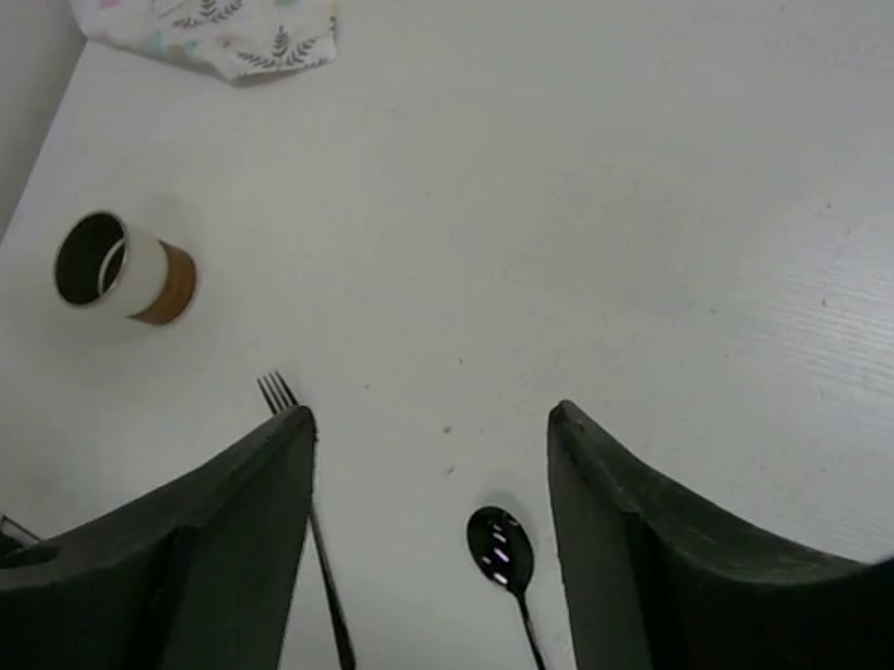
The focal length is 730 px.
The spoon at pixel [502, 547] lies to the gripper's right.
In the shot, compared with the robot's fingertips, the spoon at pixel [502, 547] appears lower.
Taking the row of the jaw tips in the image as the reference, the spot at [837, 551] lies below it.
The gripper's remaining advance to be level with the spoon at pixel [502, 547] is 3.6 inches.
